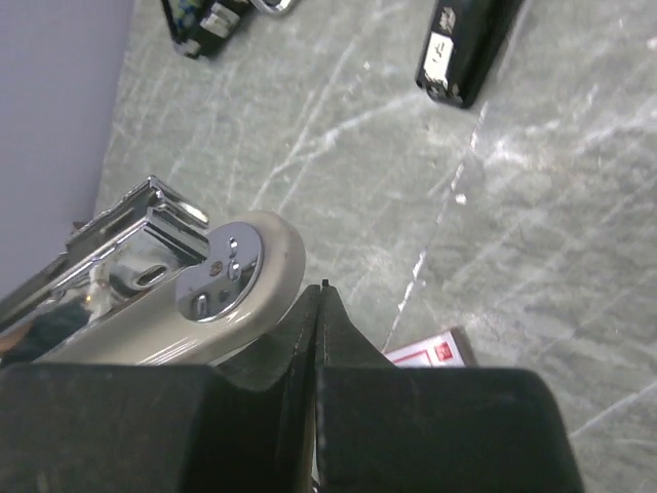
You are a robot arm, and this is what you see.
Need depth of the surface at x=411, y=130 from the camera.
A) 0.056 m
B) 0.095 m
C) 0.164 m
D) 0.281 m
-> D)
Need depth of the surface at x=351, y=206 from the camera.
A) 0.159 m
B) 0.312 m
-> B)
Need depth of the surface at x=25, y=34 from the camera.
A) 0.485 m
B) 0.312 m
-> A)
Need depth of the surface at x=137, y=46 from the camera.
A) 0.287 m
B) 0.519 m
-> B)
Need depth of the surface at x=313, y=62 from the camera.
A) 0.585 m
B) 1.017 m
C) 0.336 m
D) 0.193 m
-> C)
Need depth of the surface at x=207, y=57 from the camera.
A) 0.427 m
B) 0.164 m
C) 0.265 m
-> A)
